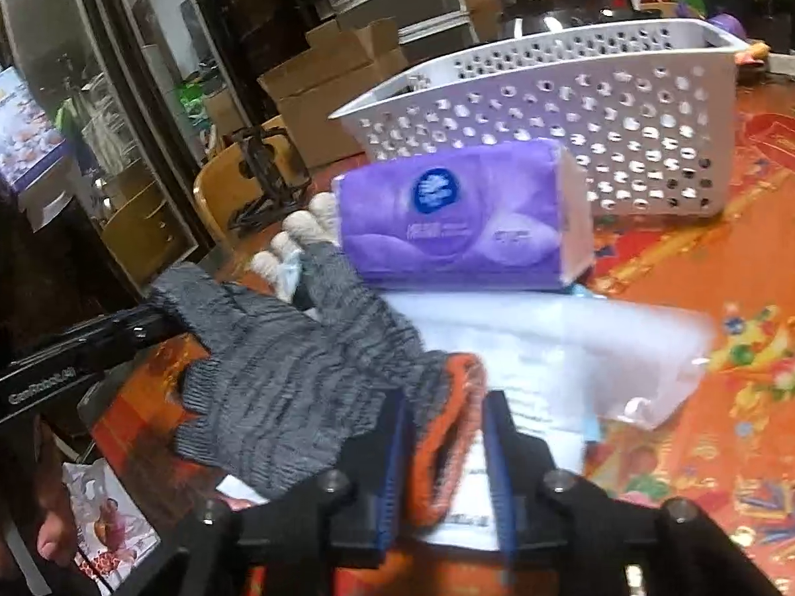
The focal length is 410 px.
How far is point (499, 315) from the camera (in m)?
0.172
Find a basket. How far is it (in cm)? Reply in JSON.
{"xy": [637, 96], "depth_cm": 19.1}
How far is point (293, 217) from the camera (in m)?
0.235
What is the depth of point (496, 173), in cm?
16.7
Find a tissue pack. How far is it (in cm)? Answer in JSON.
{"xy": [501, 216], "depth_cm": 16.9}
